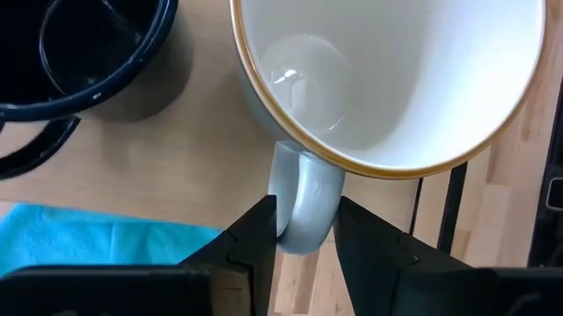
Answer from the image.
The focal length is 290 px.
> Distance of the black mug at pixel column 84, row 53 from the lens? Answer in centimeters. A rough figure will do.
Roughly 17 centimeters from the viewpoint.
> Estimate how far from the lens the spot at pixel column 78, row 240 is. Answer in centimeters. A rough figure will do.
Looks like 30 centimeters.
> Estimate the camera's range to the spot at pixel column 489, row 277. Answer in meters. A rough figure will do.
0.03 meters, roughly.
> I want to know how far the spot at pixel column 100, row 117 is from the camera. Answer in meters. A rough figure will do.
It's 0.17 meters away.
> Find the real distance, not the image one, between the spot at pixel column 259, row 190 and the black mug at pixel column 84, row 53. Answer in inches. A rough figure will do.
Just about 5 inches.
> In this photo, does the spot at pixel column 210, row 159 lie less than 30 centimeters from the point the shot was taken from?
Yep.
